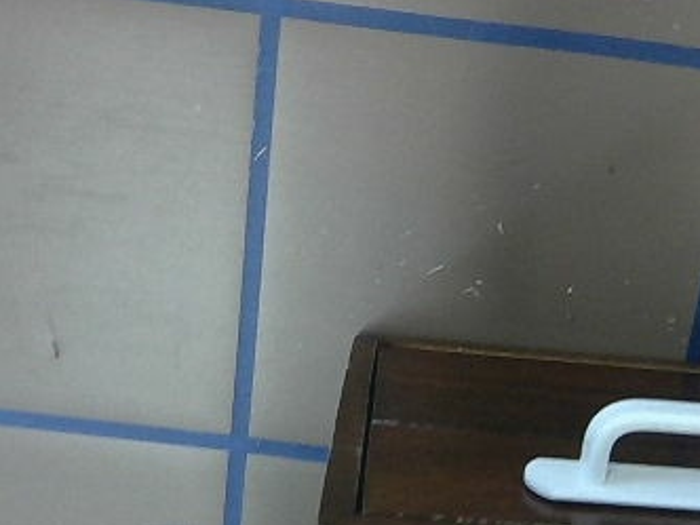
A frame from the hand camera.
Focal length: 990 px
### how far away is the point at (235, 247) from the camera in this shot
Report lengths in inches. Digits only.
20.5

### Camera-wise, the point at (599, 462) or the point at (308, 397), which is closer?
point at (599, 462)

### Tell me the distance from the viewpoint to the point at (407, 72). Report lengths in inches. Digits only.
19.3

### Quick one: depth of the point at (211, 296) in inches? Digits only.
20.7

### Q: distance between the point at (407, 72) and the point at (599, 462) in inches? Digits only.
8.9

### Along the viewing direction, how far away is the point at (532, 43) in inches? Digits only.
19.0

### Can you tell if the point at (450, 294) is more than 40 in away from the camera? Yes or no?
no

